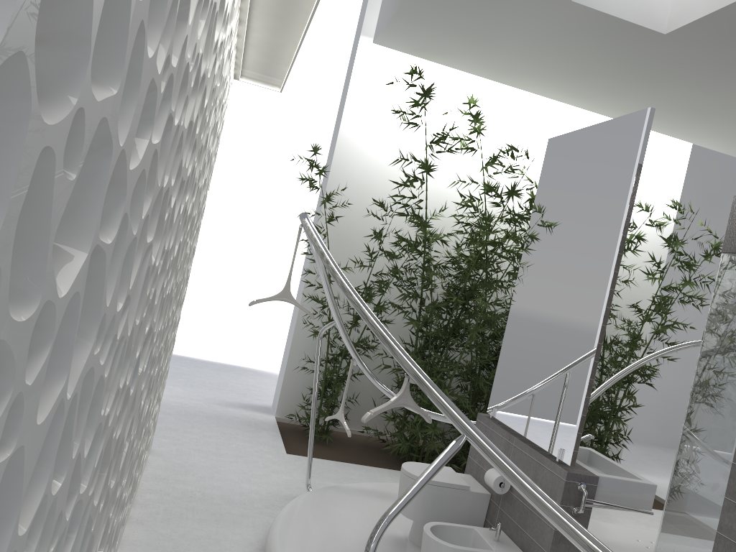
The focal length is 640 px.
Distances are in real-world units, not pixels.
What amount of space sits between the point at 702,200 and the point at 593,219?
8401 mm

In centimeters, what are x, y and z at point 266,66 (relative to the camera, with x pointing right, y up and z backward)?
(-77, 160, -485)

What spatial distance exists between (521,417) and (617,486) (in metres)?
0.72

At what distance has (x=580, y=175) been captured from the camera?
3.97m

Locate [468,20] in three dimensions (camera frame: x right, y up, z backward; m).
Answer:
(0.82, 2.10, -5.23)

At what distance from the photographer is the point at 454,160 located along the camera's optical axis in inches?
294

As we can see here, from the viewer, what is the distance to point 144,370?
2491 millimetres

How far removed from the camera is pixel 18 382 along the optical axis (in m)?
0.67

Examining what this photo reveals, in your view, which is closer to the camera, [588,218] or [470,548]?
[470,548]

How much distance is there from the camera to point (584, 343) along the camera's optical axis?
354 centimetres

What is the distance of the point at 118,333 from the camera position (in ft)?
4.80

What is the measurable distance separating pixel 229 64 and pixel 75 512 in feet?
10.4

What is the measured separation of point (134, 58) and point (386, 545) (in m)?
3.68

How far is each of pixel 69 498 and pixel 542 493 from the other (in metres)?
1.39

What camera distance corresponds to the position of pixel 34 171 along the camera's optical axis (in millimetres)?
627

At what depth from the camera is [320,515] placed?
13.9 ft

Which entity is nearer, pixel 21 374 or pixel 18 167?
pixel 18 167

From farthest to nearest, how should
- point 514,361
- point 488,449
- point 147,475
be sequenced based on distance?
point 147,475 > point 514,361 > point 488,449

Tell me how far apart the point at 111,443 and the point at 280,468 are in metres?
3.81

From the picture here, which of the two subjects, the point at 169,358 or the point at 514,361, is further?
the point at 169,358

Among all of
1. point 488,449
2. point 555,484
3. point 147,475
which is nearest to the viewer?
point 488,449

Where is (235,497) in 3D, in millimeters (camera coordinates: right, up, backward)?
(-960, -1605, -4612)

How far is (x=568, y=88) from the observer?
6267mm
